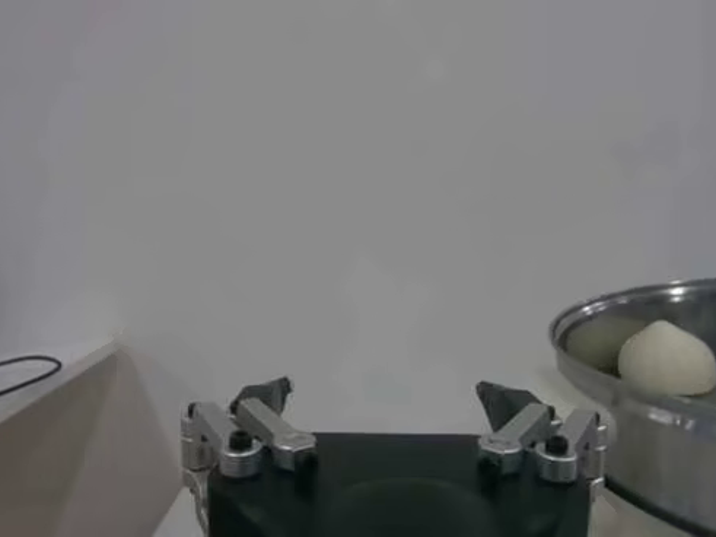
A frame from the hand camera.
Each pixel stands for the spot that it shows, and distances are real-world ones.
| est. distance the point at (686, 148) to the point at (191, 275) | 26 inches |
| line length the point at (684, 190) to the point at (470, 222) | 11 inches |
| range to the point at (279, 196) | 25 inches |
| depth reading for the point at (684, 190) | 23 inches |
| straight-line distance the point at (279, 196) to the point at (216, 167) | 4 inches |
| distance camera to the point at (191, 275) | 26 inches |
| the point at (216, 167) depth | 25 inches |
